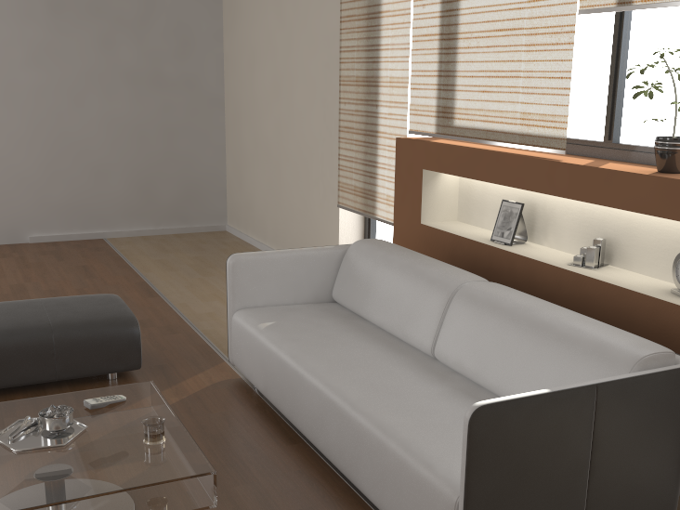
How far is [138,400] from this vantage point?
10.6 ft

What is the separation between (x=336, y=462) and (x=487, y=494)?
0.91 m

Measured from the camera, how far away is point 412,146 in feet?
15.8

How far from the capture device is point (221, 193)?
8440 mm

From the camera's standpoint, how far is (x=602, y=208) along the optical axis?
12.4 ft

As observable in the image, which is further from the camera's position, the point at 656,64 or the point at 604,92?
the point at 604,92

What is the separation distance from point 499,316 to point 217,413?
1.46m

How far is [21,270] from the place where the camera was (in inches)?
262

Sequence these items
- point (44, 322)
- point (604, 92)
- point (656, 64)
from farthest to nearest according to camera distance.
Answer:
point (44, 322) → point (604, 92) → point (656, 64)

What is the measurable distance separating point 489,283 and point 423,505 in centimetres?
121

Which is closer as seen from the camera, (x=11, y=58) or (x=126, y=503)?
(x=126, y=503)

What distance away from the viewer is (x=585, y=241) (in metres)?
3.89

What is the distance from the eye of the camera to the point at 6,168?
755cm

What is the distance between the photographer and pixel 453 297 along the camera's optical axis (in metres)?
3.50

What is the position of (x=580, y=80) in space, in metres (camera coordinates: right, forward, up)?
(1.16, 3.99, 0.85)

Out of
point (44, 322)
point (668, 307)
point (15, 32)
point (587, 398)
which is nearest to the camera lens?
point (587, 398)

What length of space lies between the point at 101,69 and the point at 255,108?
4.90 feet

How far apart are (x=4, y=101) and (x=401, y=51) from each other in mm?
4129

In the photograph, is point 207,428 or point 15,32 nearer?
point 207,428

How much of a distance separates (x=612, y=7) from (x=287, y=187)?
388 cm

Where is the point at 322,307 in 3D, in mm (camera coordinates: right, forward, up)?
(-89, 4318, -278)

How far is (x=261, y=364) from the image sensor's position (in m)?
3.85

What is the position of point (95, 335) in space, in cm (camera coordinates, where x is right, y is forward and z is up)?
(-121, 412, -40)
